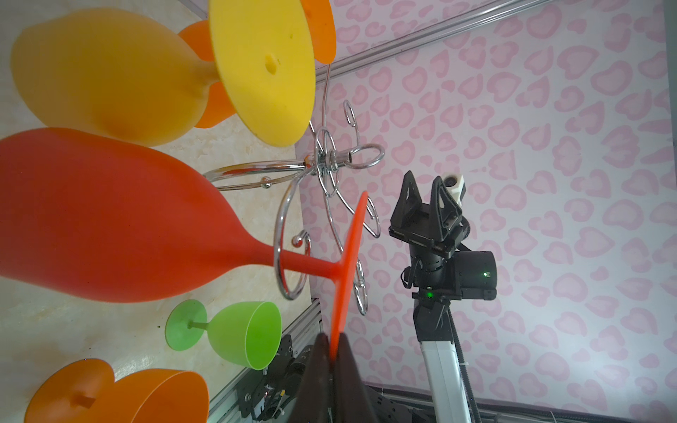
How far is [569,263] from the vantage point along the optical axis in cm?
61.6

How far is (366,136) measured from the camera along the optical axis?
0.789m

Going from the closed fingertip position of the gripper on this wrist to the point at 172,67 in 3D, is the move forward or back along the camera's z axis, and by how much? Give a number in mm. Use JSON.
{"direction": "forward", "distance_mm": 40}

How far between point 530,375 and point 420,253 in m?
0.618

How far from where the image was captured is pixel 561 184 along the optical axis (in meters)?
0.612

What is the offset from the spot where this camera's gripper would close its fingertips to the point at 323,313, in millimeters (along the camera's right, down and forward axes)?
(-23, 302, 783)

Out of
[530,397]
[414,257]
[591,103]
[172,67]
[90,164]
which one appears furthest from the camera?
[530,397]

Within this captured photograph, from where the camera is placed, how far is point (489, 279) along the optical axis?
1.194ft

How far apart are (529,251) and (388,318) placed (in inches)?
17.53

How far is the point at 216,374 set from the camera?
45.0 centimetres

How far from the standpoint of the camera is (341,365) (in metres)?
0.074

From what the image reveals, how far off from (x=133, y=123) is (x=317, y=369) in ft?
0.527

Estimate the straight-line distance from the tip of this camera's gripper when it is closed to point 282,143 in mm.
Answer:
93

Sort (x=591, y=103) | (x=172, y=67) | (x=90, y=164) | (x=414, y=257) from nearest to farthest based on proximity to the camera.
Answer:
(x=90, y=164), (x=172, y=67), (x=414, y=257), (x=591, y=103)

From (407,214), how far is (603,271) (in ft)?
2.057

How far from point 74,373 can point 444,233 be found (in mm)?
481

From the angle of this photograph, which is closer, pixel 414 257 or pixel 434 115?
pixel 414 257

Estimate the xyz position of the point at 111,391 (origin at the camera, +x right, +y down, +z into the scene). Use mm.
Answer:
(-207, 160, 225)

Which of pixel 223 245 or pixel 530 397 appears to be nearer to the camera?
pixel 223 245

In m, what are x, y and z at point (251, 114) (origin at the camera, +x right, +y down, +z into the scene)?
(-0.034, -0.040, 0.103)

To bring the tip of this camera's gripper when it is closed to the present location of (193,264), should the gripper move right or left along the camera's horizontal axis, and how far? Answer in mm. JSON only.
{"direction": "left", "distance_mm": 61}

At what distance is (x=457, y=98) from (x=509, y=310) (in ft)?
1.909

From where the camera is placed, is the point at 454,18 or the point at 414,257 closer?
the point at 414,257

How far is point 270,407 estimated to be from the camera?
1.817 feet

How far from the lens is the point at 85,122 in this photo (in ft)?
0.443

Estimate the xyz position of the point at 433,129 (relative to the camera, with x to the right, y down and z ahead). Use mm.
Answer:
(313, -232, 712)

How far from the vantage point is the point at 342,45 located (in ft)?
2.291
